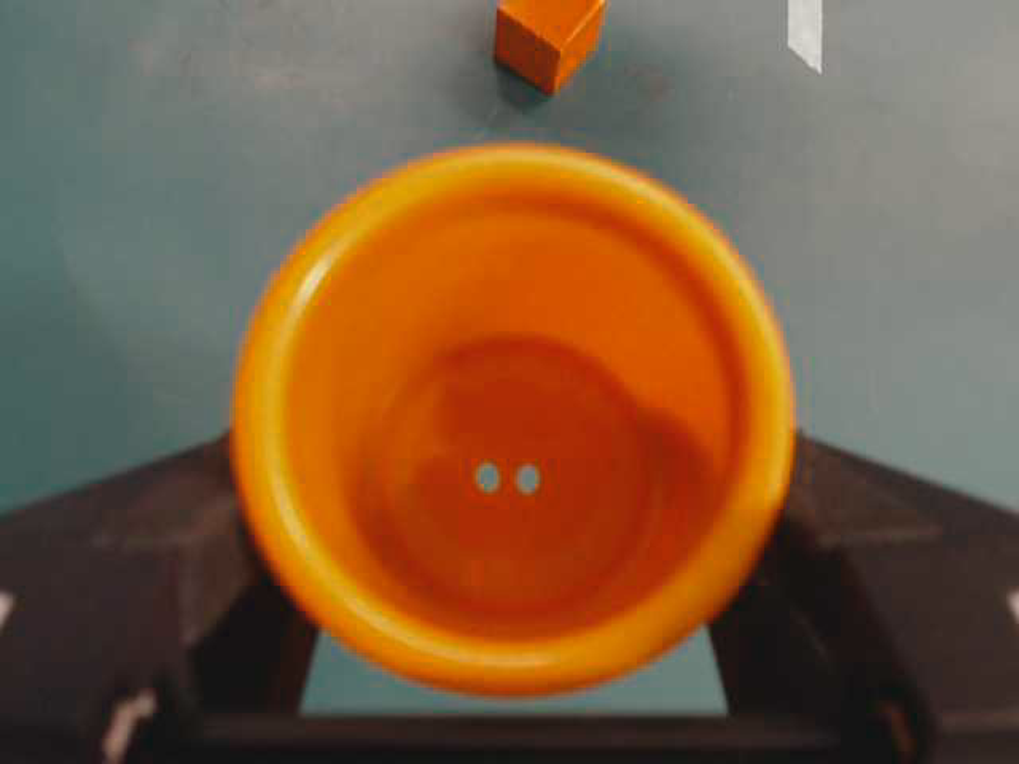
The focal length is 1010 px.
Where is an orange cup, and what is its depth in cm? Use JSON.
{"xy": [515, 393], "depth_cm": 15.6}
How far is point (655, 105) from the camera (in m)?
0.332
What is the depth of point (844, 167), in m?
0.329
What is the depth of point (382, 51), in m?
0.334
